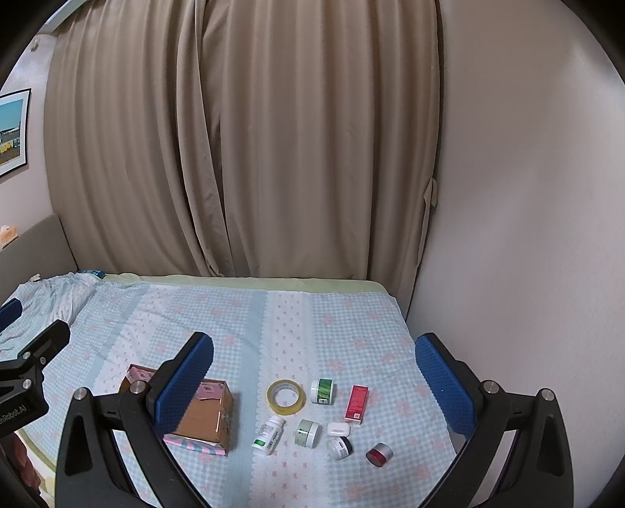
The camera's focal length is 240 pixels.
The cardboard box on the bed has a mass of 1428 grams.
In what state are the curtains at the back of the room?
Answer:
Drawn shut
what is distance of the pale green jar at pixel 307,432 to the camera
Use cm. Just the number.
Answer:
45.6
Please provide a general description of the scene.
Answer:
A bed covered with a pale blue and white patterned sheet stands in front of tall beige curtains. A cardboard box, a roll of yellow tape, a red carton and several small containers lie on the bed. Black gripper fingers with blue pads are visible in the foreground.
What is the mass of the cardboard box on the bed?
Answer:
The cardboard box has a mass of 1428 grams.
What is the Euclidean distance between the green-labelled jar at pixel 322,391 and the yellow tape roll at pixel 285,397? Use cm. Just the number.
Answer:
11.8
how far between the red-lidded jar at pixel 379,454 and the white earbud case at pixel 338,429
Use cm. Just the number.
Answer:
13.3
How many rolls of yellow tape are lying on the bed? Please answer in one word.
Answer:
One
